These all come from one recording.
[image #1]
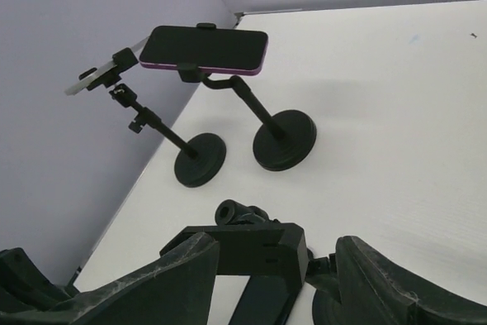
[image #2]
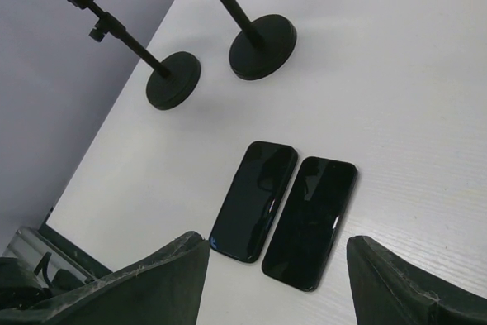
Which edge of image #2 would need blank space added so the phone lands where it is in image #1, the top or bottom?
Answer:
bottom
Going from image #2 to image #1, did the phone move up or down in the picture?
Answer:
up
